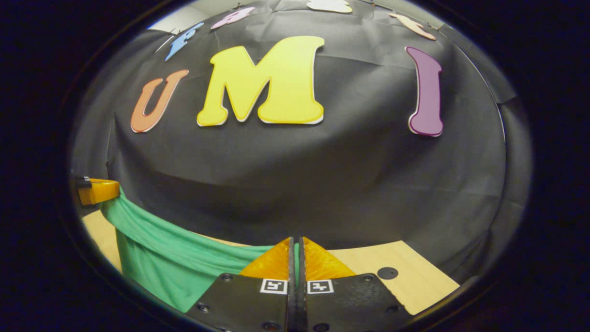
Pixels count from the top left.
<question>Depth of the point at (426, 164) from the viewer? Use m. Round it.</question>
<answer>about 0.31 m</answer>
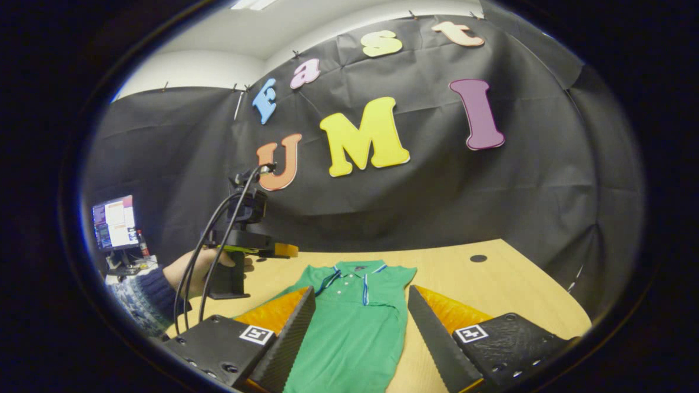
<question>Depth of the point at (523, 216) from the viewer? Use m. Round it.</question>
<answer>about 0.45 m</answer>
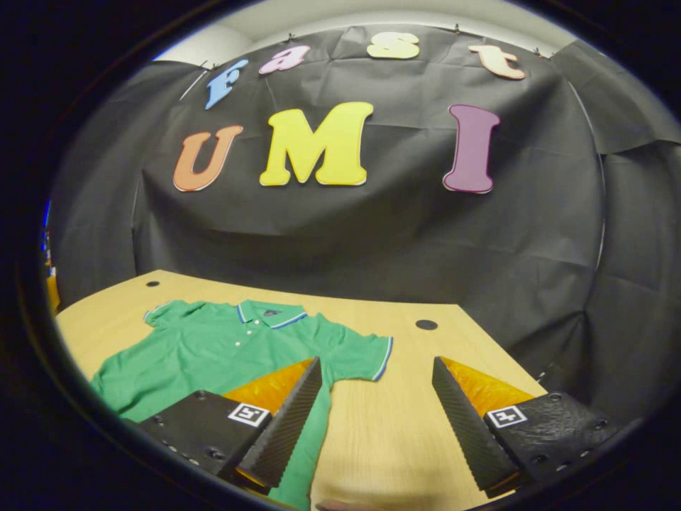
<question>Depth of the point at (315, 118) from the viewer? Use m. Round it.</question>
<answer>about 0.61 m</answer>
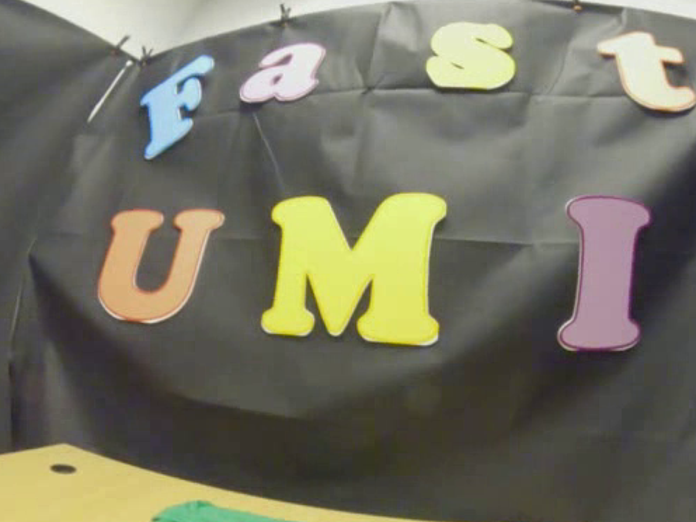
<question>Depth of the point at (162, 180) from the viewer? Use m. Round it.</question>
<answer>about 1.13 m</answer>
